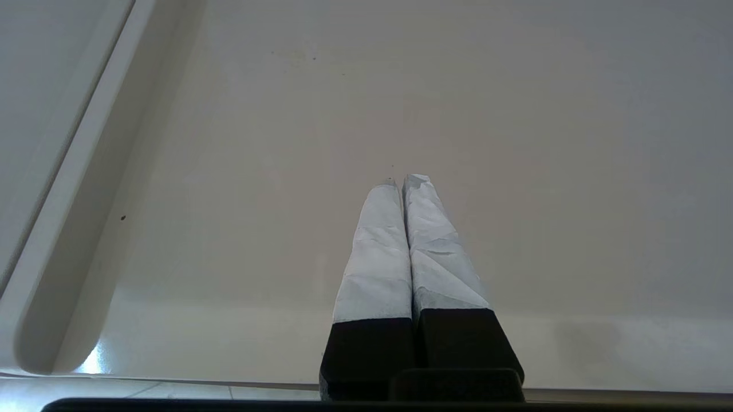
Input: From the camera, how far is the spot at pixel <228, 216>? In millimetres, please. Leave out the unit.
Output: 240
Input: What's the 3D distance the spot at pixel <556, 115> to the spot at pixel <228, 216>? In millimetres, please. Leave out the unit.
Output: 243
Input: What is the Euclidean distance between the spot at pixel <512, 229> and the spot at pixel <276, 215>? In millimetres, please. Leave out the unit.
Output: 152
